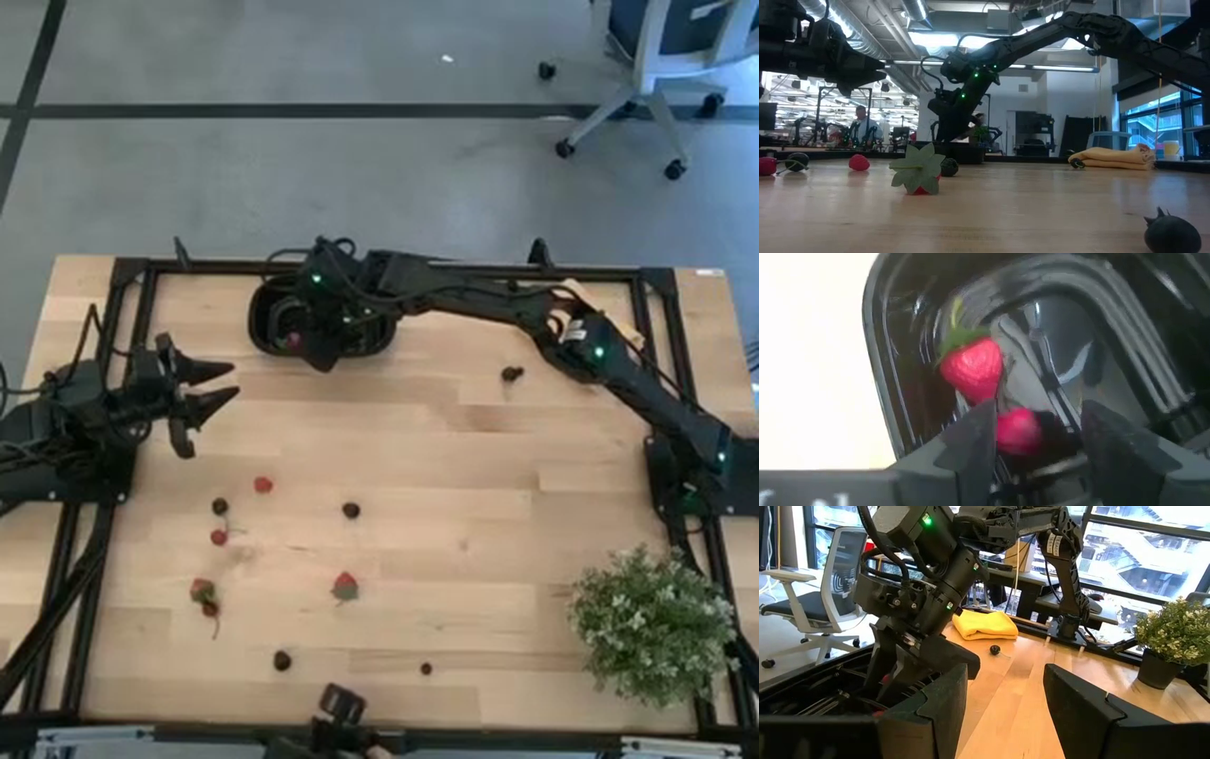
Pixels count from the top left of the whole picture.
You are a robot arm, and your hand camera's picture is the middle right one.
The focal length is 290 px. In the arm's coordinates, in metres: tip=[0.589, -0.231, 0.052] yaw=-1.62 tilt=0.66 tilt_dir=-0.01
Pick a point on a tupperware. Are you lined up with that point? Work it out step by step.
Tupperware: at (896, 346)
Going straight down, the gripper lands at: (1037, 430)
Gap right in the picture ≈ -0.059 m
Gap up in the picture ≈ 0.030 m
Picture right, in the arm's axes = (cos(yaw), sin(yaw)) = (cos(-1.62), sin(-1.62)) = (-0.049, -0.999)
Picture up, in the arm's axes = (-sin(yaw), cos(yaw)) = (0.999, -0.049)
Move = gap right * picture right + gap up * picture up = -0.059 * (-0.049, -0.999) + 0.030 * (0.999, -0.049) = (0.033, 0.057) m
Target = tip + move = (0.589, -0.231) + (0.033, 0.057) = (0.622, -0.174) m
Length of the move = sqrt(0.033^2 + 0.057^2) = 0.066 m
Lined up (within 0.02 m)? 0.066 >= 0.02, so no
